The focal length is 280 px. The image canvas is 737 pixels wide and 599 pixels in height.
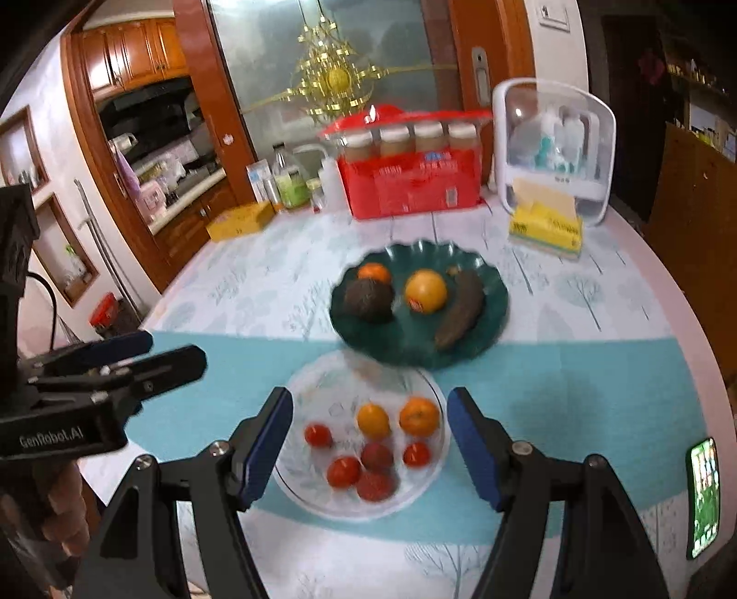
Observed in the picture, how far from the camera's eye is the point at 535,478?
0.198ft

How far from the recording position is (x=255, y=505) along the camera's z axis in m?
0.233

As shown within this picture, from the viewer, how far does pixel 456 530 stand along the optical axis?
191 millimetres

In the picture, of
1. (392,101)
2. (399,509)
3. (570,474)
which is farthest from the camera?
(392,101)

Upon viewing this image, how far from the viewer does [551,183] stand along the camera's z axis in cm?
40.7

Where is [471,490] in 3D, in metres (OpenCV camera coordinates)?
(0.096, 0.162, 0.216)

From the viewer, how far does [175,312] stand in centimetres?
50.6

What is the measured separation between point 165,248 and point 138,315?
439mm

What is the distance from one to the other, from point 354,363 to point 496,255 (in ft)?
0.984

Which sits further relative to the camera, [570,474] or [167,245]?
[167,245]

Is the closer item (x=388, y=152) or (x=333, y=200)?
(x=388, y=152)

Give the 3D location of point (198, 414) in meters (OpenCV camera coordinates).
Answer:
(-0.239, 0.136, 0.323)

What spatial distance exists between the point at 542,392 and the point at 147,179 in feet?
6.870

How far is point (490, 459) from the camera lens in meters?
0.073

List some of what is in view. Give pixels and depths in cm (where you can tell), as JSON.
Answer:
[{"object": "dark green scalloped plate", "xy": [497, 295], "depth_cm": 34.5}, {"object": "phone", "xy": [702, 496]}, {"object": "white printed plate", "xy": [312, 381], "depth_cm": 33.5}]

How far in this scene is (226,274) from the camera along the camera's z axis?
559 millimetres

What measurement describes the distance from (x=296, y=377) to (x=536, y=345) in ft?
1.001

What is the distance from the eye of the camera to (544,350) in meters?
0.298
